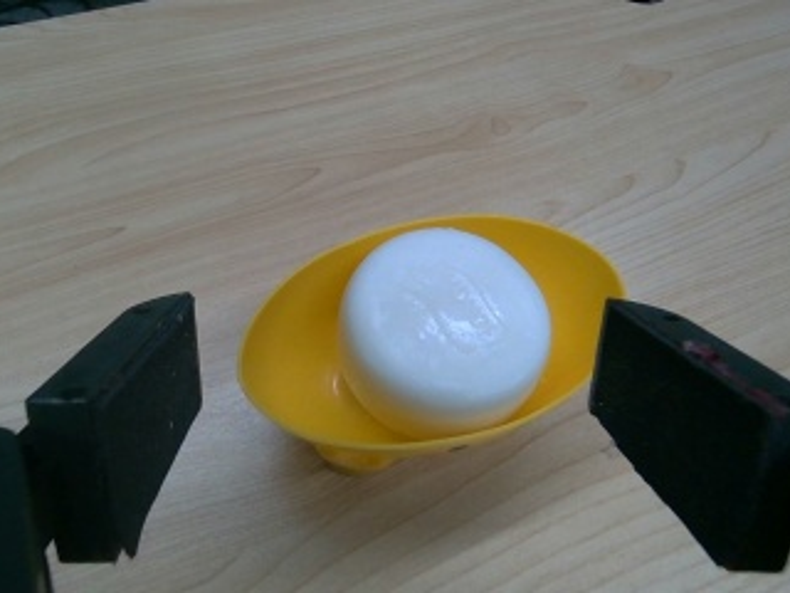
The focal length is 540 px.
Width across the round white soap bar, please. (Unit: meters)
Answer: 0.06
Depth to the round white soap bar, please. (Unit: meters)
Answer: 0.16
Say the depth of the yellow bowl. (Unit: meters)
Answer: 0.17
